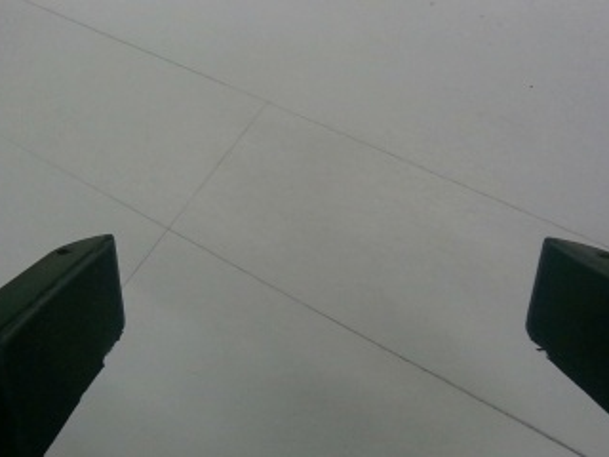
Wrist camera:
Pixel (543, 402) from pixel (438, 326), distance? Give it in millimetres.
Approximately 48 mm.
Which of the two, pixel (543, 402) or pixel (195, 193), is further from the camera?
Pixel (195, 193), by depth.
Does pixel (510, 229) lie beyond 100 mm of the camera?
Yep.
Which one's nearer, pixel (587, 334) or pixel (151, 395)?
The closer one is pixel (587, 334).
Find the depth of pixel (438, 326). Give it in millimetres.
It's roughly 181 mm from the lens.
Guess how far pixel (33, 96) is from the lens. Give it in millimetres.
Estimated at 235 mm.
